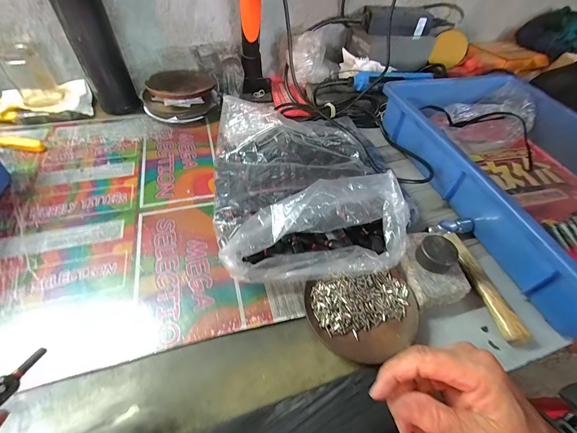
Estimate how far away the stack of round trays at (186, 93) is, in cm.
51.9
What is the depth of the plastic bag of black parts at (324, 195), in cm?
38.0
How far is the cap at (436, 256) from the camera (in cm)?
31.0
